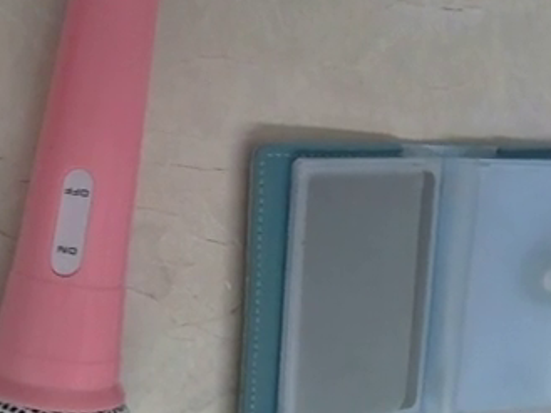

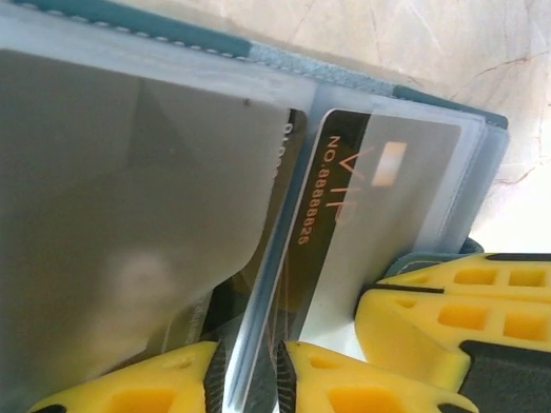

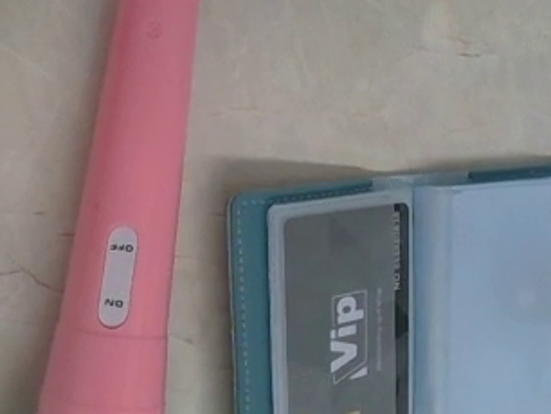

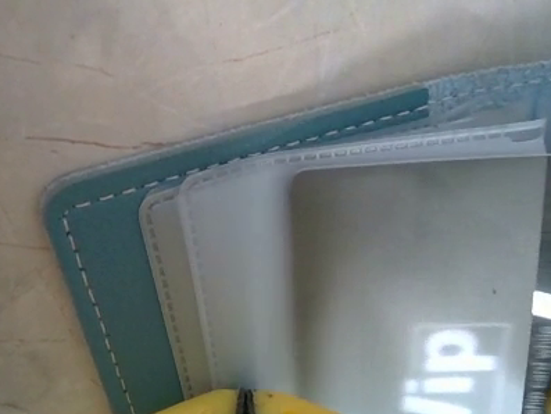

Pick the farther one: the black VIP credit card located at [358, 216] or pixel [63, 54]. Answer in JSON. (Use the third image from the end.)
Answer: {"value": "black VIP credit card located at [358, 216]"}
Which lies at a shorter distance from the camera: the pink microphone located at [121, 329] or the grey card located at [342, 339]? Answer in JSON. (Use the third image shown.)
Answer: {"value": "pink microphone"}
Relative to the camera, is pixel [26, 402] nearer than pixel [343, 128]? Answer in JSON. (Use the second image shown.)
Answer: {"value": true}
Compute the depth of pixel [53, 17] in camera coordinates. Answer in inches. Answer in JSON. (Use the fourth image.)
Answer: {"value_in": 2.4}
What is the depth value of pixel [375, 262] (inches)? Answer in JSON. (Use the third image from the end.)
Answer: {"value_in": 4.5}
